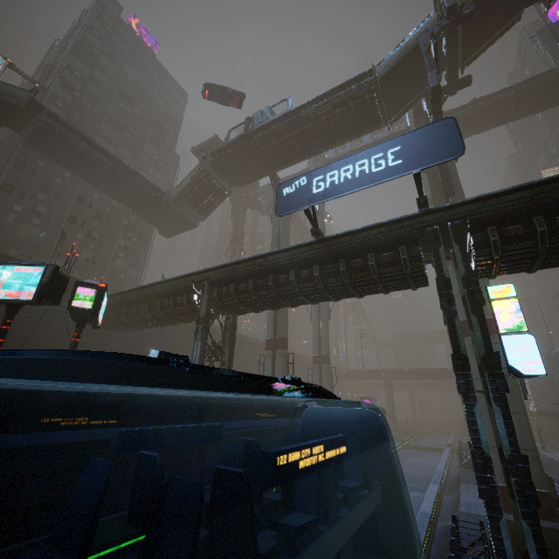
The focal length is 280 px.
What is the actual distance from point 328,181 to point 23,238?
3443 cm

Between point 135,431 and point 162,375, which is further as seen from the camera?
point 135,431

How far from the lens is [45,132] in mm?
24938

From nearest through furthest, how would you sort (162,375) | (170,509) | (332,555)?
(170,509) → (162,375) → (332,555)

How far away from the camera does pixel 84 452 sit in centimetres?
714

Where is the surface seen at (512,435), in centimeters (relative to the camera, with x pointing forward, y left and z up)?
(859, -715, -479)

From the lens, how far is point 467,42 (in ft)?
75.9

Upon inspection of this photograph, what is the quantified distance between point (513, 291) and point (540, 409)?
69497 millimetres

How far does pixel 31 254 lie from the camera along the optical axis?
99.1 ft

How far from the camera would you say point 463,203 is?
10750 millimetres

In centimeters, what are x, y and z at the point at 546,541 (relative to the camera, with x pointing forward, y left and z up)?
(1145, -1093, -1076)

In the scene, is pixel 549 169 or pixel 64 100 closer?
pixel 64 100

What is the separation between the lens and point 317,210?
40375 mm

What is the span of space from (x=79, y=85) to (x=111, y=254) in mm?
22717

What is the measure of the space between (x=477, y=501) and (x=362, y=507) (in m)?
18.5

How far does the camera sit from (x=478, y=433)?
29.5 ft

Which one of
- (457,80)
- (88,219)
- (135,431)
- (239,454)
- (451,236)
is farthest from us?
(88,219)

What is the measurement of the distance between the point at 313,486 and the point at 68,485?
8865mm

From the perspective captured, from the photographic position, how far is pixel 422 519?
1427 cm

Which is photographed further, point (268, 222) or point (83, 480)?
point (268, 222)

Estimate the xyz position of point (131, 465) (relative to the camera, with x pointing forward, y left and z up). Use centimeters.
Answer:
(2161, 1145, -1435)

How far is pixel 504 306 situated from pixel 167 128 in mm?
57208

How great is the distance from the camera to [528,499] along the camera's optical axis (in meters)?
7.93
